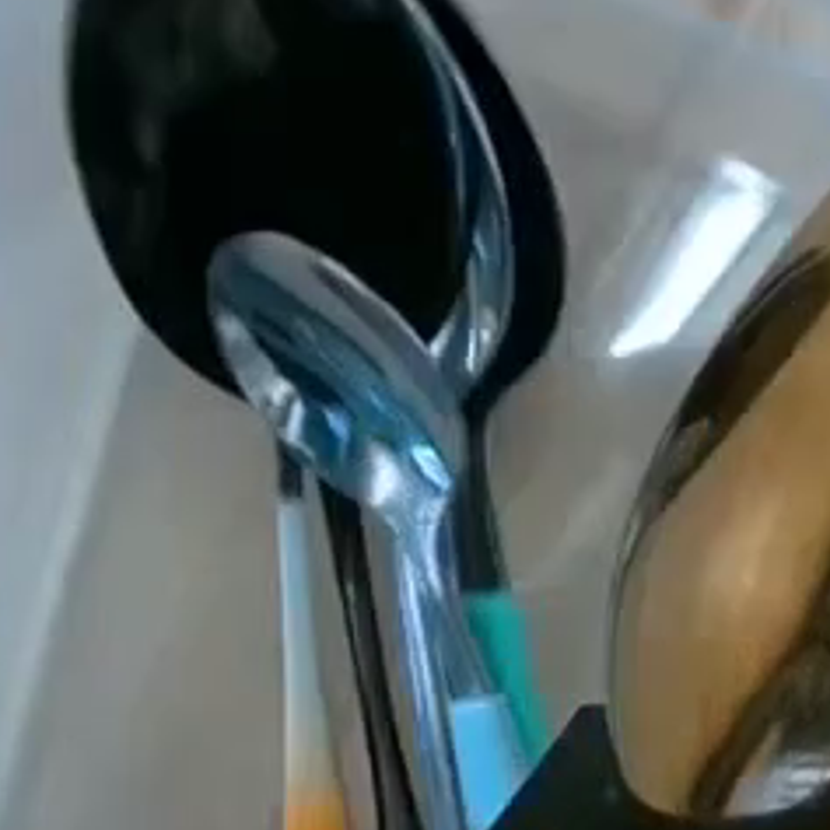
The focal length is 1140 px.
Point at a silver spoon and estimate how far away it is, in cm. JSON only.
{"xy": [337, 376], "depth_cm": 14.0}
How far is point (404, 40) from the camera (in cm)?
12.8
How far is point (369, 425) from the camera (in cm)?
14.5
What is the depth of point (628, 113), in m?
0.172
